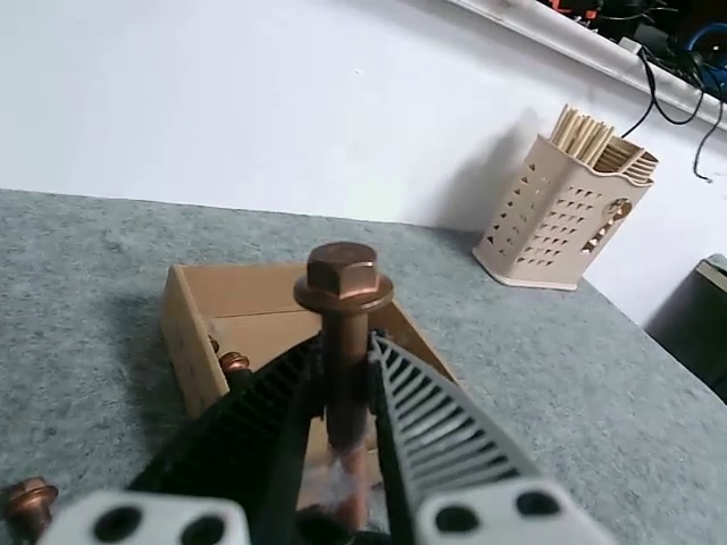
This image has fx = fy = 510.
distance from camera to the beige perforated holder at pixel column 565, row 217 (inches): 23.4
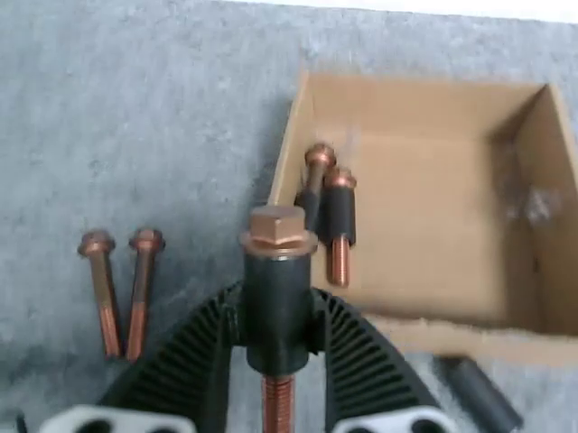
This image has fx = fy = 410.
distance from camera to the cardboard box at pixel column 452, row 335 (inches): 7.4
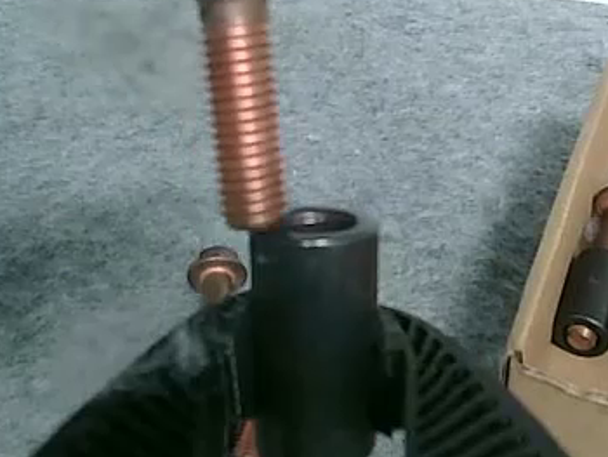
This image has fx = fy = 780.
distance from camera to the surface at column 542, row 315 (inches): 8.6
